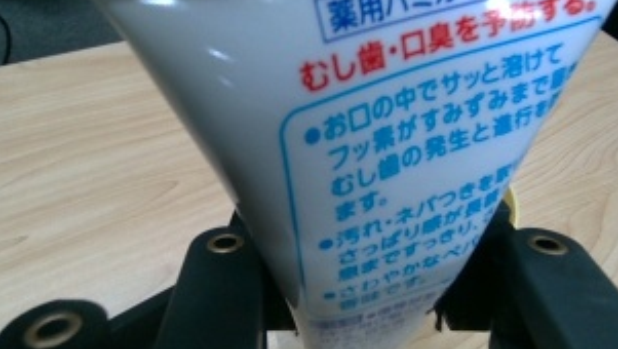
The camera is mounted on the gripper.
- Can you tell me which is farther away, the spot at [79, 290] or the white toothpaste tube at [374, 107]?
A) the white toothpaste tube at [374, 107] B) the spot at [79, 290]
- B
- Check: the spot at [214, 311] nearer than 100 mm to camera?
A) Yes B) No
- A
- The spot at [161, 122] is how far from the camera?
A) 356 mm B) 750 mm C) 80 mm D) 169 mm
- A
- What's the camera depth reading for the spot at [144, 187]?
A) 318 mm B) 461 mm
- A
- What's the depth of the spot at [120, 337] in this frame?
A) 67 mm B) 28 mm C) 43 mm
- A
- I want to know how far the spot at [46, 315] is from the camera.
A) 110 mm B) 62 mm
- B
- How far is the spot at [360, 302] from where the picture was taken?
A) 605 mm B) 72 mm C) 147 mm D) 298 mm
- B
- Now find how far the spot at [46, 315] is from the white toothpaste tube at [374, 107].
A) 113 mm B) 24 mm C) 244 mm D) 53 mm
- D
